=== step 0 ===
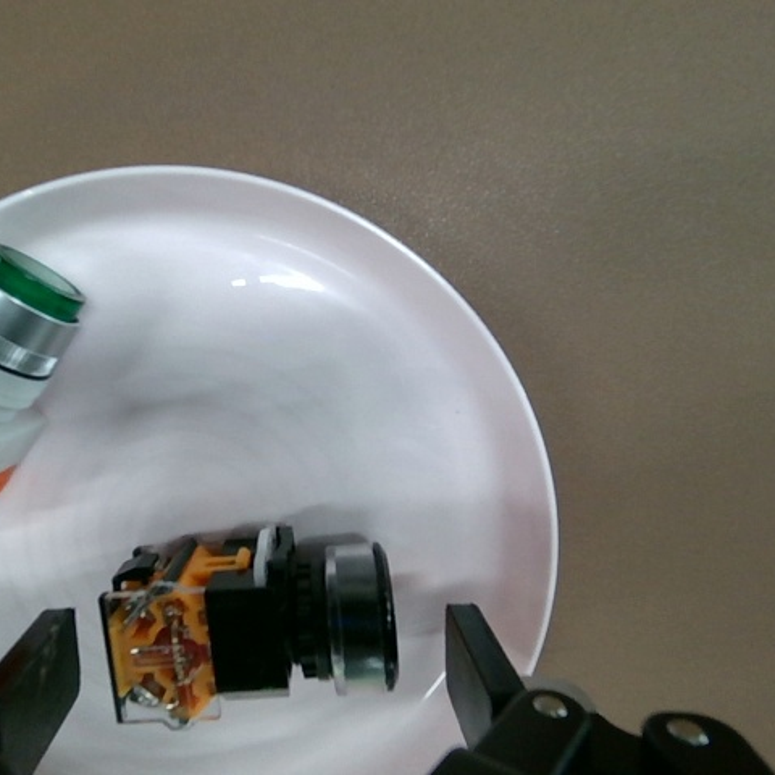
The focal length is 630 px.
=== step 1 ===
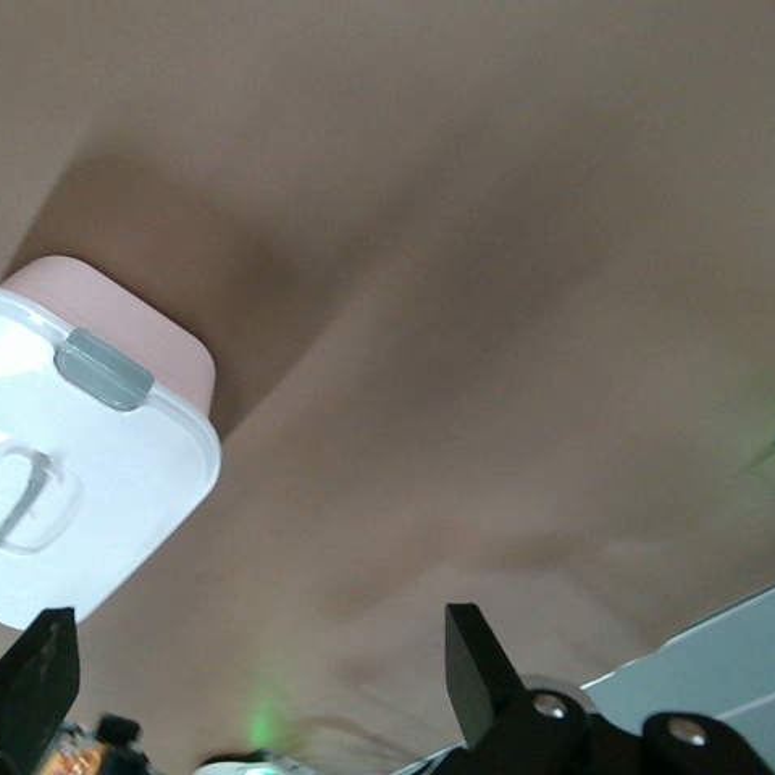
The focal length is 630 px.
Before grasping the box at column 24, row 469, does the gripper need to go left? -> yes
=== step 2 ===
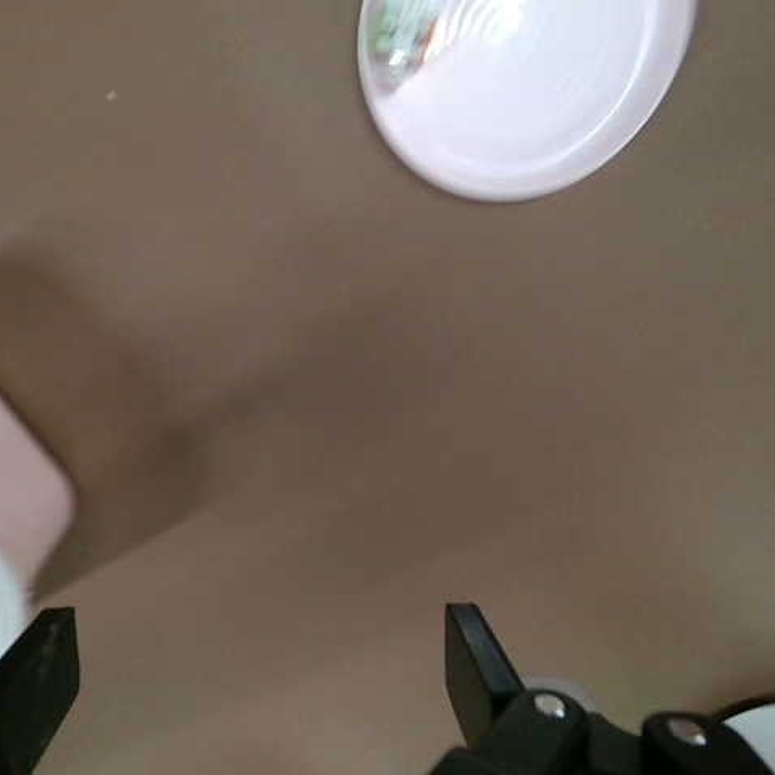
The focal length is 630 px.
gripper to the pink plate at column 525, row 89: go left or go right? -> right
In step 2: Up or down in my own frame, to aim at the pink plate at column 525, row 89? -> up
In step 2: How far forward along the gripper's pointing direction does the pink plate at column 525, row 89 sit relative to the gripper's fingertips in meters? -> ~0.24 meters
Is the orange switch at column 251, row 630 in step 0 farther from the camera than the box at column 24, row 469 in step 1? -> no
